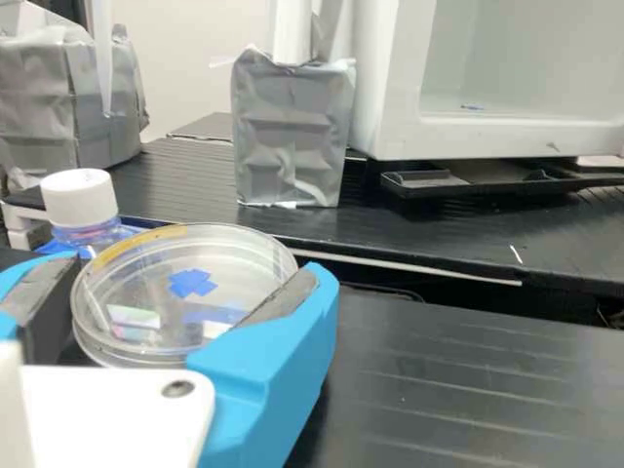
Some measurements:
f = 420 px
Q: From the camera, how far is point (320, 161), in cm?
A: 34.3
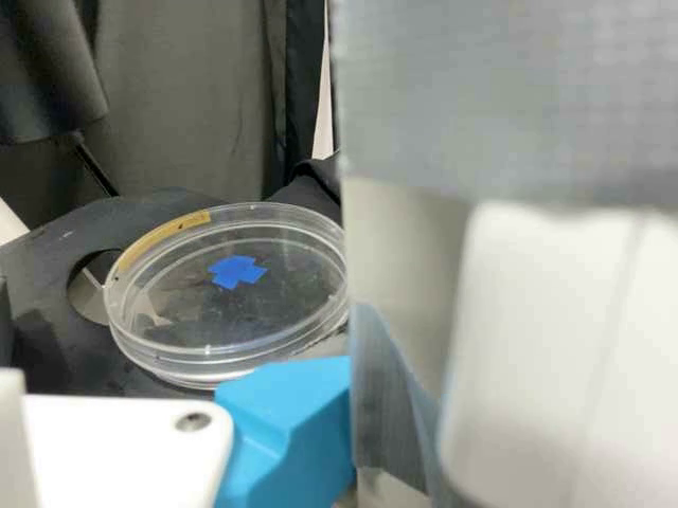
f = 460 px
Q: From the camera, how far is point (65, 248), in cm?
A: 23.6
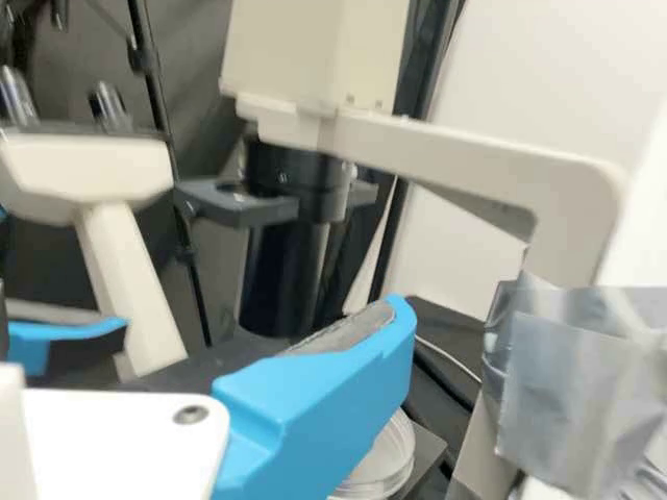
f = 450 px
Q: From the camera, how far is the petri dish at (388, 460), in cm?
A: 28.8
